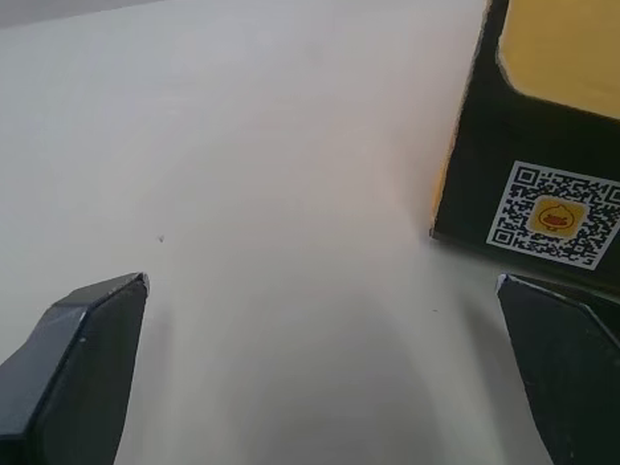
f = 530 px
Looking through the camera, the QR label at pixel (566, 211) is about 111 mm away.
The distance from pixel (468, 359) to the QR label at pixel (566, 211) is 37 mm.
The photo places pixel (514, 342) at a depth of 93 mm.
